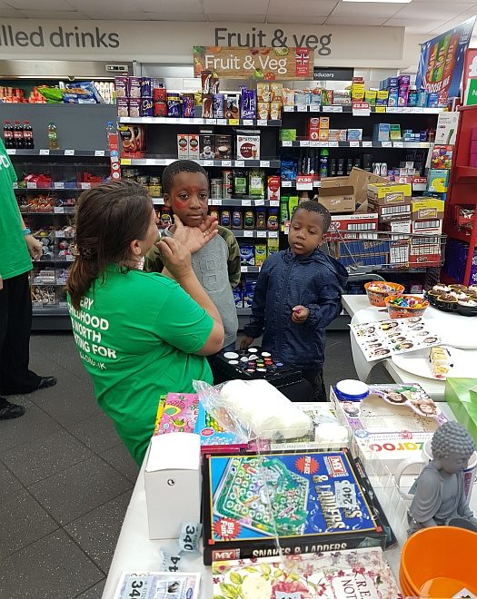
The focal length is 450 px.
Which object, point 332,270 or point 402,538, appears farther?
point 332,270

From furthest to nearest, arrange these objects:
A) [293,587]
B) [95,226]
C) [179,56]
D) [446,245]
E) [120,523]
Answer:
[179,56] > [446,245] > [120,523] > [95,226] > [293,587]

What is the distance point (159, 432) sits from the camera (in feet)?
3.55

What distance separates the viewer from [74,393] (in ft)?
10.9

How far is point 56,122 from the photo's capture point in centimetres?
401

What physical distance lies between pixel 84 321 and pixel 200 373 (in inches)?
15.9

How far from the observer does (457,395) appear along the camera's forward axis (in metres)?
1.32

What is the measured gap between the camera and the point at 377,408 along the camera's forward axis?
4.21 feet

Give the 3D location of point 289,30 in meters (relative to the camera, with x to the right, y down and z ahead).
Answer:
(0.89, -4.71, 7.80)

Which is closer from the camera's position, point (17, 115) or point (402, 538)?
point (402, 538)

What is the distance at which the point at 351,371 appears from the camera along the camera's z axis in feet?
12.2

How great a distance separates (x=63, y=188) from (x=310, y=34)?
6.01m

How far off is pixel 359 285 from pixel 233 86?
529 cm

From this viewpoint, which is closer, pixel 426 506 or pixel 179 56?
pixel 426 506

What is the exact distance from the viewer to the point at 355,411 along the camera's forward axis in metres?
1.18

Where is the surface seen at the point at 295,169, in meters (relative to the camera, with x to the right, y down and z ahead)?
(0.55, -1.26, 4.32)

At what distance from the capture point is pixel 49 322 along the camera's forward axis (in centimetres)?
442

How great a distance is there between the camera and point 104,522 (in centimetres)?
214

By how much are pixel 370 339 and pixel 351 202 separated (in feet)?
5.90

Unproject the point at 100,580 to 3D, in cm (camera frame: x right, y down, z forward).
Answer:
(-57, 116, 183)

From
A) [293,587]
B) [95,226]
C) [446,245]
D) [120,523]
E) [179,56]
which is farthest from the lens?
[179,56]

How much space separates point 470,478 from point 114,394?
1.00 m

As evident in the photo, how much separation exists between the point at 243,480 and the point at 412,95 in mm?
4185
